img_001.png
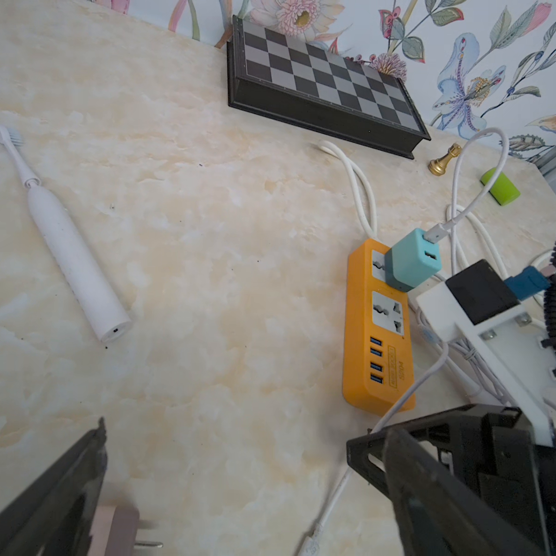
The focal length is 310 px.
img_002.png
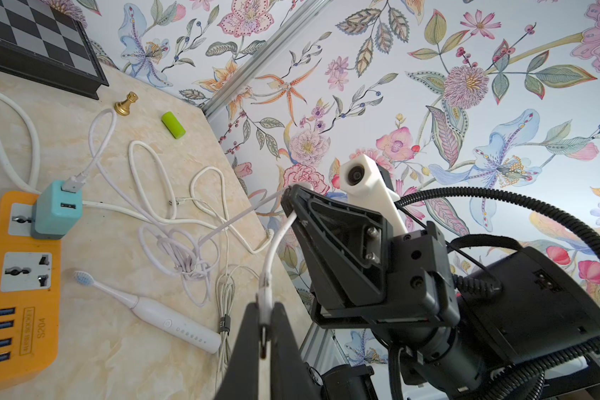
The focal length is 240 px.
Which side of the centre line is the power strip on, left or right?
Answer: left
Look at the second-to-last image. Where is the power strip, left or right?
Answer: right
